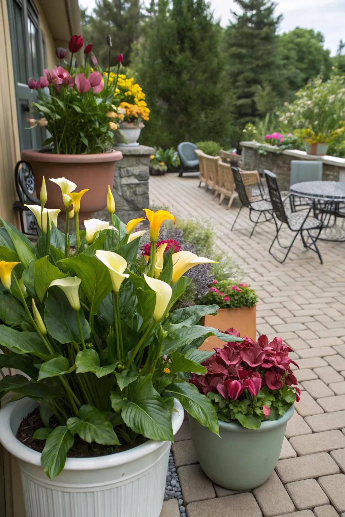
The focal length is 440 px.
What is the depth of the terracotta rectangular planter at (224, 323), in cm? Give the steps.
Endpoints: (203, 324), (255, 324)
Physical size ~ 32.2 cm
Apparent size = 255 - 203 = 52 px
Distance from the camera = focal length * physical size / apparent size = 440 * 32.2 / 52 = 272.5 cm
